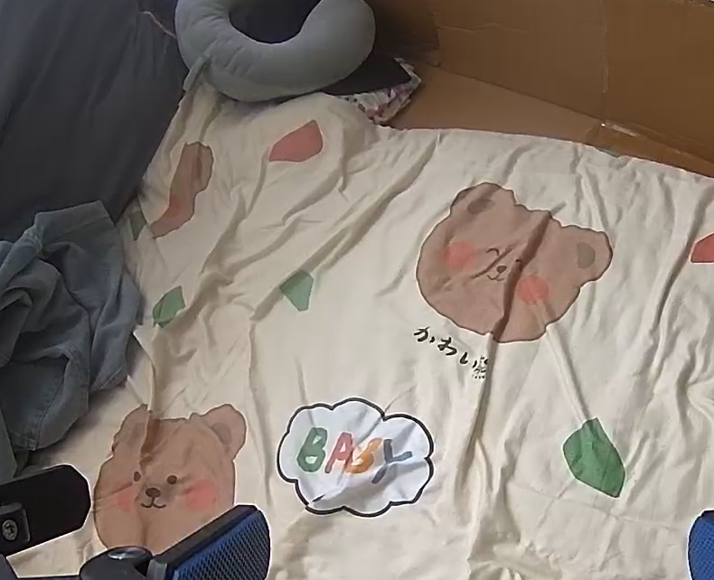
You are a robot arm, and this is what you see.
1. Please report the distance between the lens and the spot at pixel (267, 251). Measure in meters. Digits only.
0.832
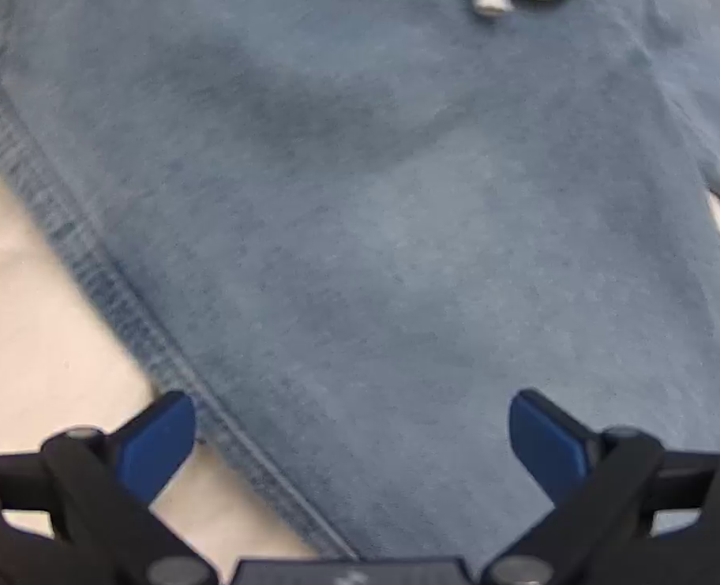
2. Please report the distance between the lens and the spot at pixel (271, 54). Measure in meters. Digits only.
0.188
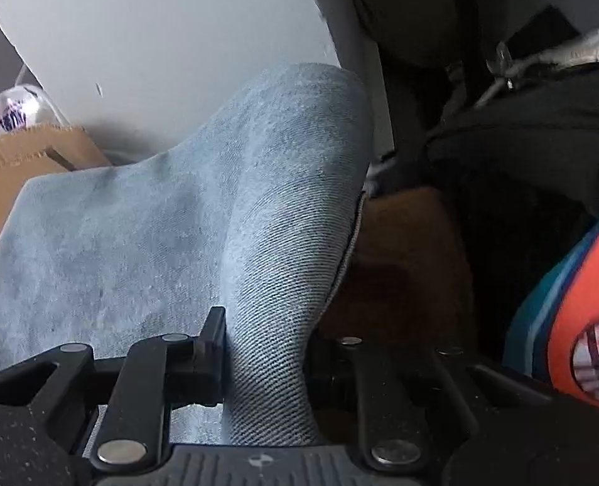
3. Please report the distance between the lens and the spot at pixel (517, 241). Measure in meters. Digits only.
0.247
